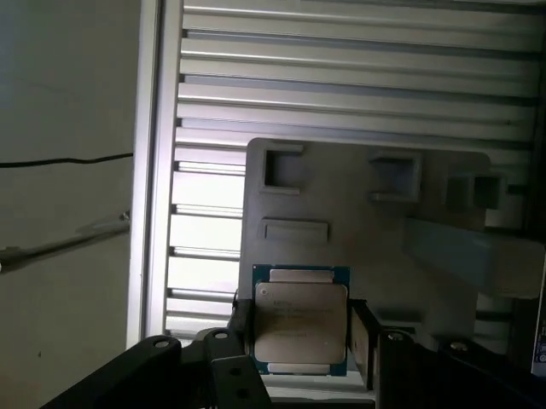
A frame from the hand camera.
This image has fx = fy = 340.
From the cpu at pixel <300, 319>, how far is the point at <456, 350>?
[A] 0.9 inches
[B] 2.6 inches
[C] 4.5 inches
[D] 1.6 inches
[B]
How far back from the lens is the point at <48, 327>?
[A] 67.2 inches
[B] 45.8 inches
[B]
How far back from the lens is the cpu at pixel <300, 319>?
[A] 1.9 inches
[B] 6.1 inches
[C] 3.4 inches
[B]
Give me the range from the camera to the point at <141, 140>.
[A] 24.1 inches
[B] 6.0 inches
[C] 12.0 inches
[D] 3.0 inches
[C]
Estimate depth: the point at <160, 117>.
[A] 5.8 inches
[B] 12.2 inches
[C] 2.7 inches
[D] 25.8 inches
[B]
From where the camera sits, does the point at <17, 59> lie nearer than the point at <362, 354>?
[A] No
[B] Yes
[A]
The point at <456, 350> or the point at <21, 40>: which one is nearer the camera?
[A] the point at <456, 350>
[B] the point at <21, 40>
[A]
